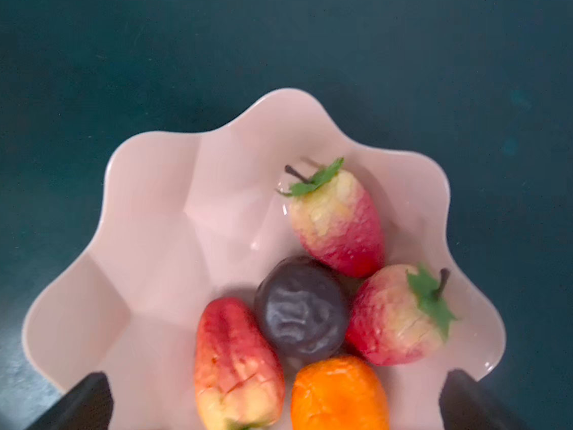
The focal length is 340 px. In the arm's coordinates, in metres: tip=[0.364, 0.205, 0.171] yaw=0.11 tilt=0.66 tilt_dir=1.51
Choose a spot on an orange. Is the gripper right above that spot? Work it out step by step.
Orange: pixel (338, 406)
Where the gripper would land: (238, 329)
Gap right in the picture ≈ 0.058 m
Gap up in the picture ≈ -0.040 m
Picture right, in the arm's axes = (cos(yaw), sin(yaw)) = (cos(0.11), sin(0.11)) = (0.994, 0.110)
Picture up, in the arm's axes = (-sin(yaw), cos(yaw)) = (-0.110, 0.994)
Move = gap right * picture right + gap up * picture up = 0.058 * (0.994, 0.110) + (-0.040) * (-0.110, 0.994) = (0.062, -0.033) m
Target = tip + move = (0.364, 0.205) + (0.062, -0.033) = (0.426, 0.172) m
Distance to move = sqrt(0.062^2 + (-0.033)^2) = 0.070 m
Lined up (within 0.02 m)? 0.070 >= 0.02, so no
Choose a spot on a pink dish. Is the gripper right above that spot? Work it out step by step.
Pink dish: pixel (193, 236)
Where the gripper would land: (238, 329)
Gap right in the picture ≈ -0.031 m
Gap up in the picture ≈ 0.055 m
Picture right, in the arm's axes = (cos(yaw), sin(yaw)) = (cos(0.11), sin(0.11)) = (0.994, 0.110)
Picture up, in the arm's axes = (-sin(yaw), cos(yaw)) = (-0.110, 0.994)
Move = gap right * picture right + gap up * picture up = -0.031 * (0.994, 0.110) + 0.055 * (-0.110, 0.994) = (-0.037, 0.051) m
Target = tip + move = (0.364, 0.205) + (-0.037, 0.051) = (0.327, 0.256) m
Distance to move = sqrt((-0.037)^2 + 0.051^2) = 0.063 m
Lined up (within 0.02 m)? 0.063 >= 0.02, so no
